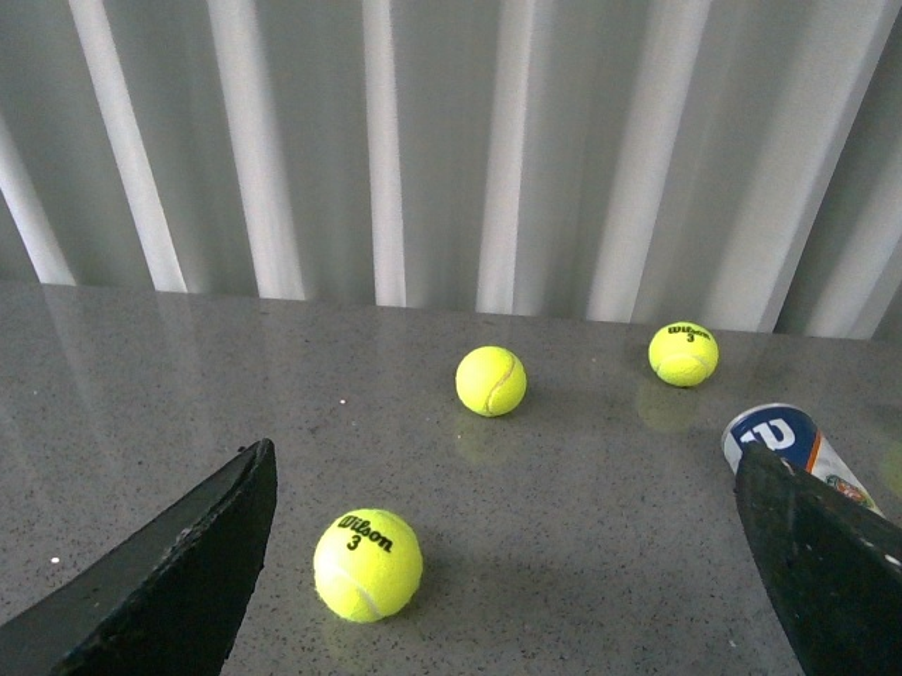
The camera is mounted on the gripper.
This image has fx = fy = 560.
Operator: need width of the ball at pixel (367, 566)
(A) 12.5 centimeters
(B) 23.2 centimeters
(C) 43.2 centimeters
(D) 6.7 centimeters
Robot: D
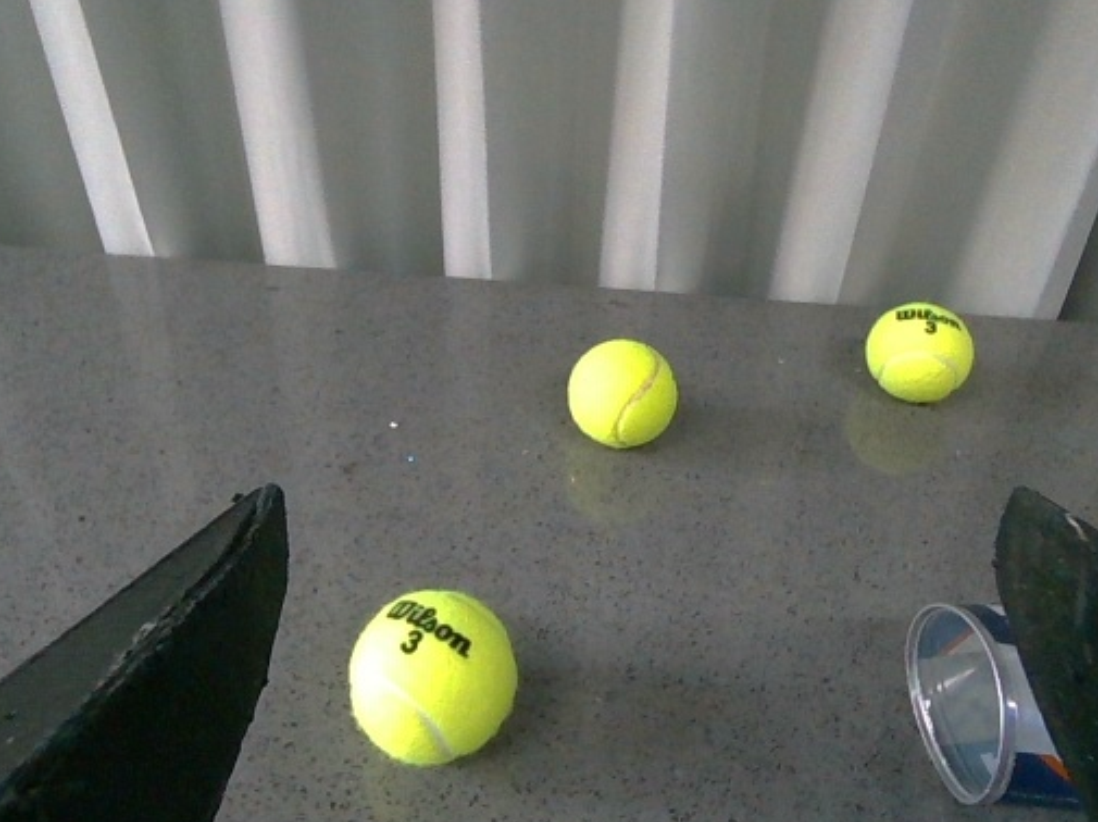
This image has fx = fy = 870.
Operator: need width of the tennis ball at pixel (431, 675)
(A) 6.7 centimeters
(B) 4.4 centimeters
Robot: A
